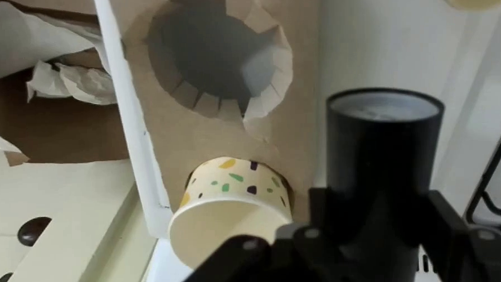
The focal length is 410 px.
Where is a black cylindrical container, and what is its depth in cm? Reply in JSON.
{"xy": [382, 120], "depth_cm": 13.0}
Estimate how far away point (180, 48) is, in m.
0.271
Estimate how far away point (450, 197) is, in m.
0.451
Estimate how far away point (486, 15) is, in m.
0.286
